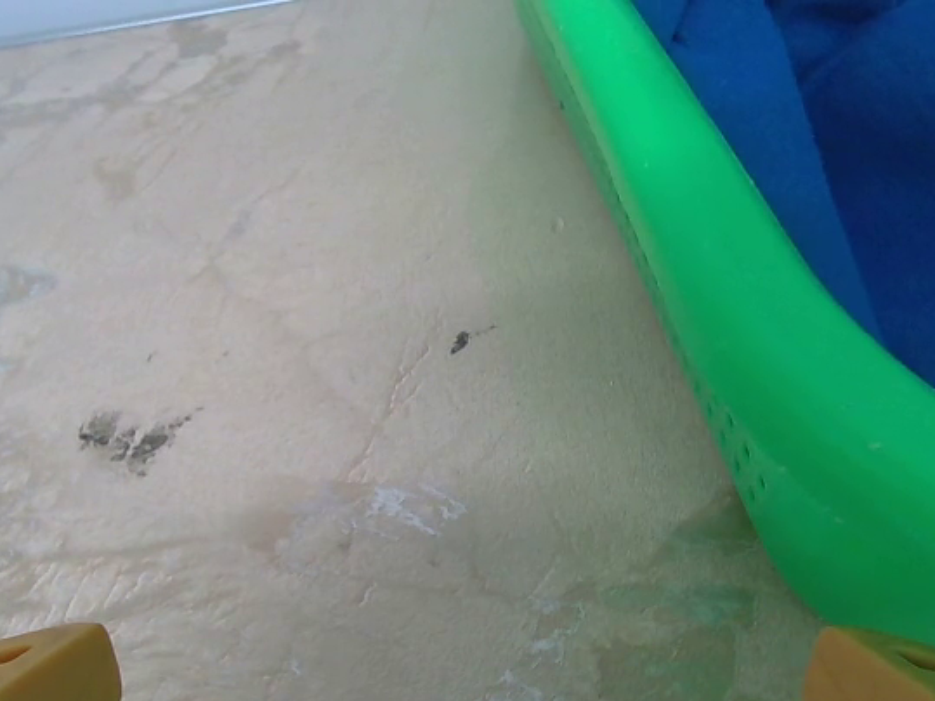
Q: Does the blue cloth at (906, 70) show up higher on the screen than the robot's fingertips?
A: yes
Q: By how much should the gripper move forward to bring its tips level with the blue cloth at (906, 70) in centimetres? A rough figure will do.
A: 10 centimetres
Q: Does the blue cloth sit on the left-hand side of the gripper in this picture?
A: no
